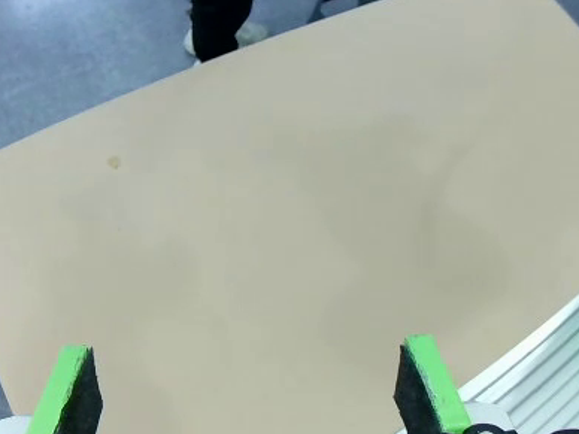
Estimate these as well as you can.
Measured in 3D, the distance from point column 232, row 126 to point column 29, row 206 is 0.31 m.
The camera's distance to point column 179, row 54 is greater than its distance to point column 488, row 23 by 0.97 m.
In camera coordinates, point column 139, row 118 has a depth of 0.76 m.
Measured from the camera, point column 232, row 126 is 0.78 m away.
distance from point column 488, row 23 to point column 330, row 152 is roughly 0.45 m
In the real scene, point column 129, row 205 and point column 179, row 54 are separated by 1.34 m, point to point.
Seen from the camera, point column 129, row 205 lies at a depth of 0.71 m.
